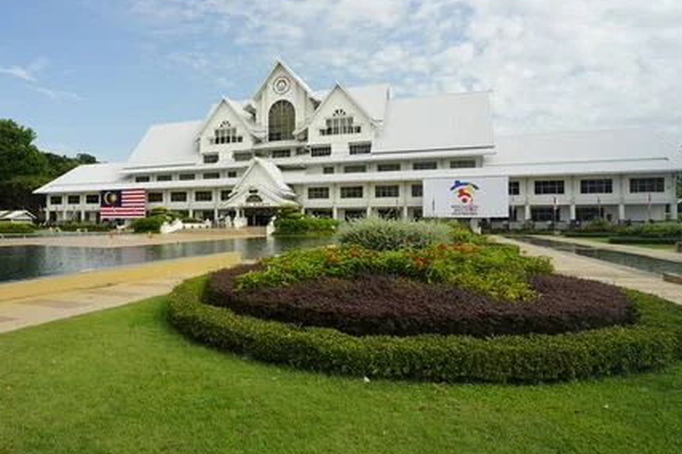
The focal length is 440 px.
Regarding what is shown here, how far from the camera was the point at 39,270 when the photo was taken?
40.8ft

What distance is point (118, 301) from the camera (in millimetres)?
8394

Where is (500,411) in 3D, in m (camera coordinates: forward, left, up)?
(3.94, -1.32, -1.56)

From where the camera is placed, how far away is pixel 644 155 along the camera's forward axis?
38331 millimetres

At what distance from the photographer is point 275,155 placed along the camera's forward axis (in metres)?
48.0

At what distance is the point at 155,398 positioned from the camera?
149 inches

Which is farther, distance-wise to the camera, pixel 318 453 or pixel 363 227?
pixel 363 227

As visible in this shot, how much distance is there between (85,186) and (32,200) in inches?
526

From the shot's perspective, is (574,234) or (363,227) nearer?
(363,227)

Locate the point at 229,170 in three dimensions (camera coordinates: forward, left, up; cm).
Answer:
(4615, 1226, 616)

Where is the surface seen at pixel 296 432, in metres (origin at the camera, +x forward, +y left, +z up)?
(3.35, 0.36, -1.57)

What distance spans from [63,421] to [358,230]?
760cm

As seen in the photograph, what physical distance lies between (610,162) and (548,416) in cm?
4039

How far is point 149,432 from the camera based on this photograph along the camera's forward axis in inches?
127

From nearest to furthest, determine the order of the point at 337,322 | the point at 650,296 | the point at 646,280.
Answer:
the point at 337,322 → the point at 650,296 → the point at 646,280

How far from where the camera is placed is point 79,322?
21.0 ft

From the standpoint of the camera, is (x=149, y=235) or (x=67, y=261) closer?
(x=67, y=261)

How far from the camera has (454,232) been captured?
13.3 m

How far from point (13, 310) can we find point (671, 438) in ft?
29.8

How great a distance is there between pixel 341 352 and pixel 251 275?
2703mm

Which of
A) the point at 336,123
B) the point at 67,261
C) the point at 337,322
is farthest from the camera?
the point at 336,123

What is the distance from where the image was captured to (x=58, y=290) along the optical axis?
29.9 feet

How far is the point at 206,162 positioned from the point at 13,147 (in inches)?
1130
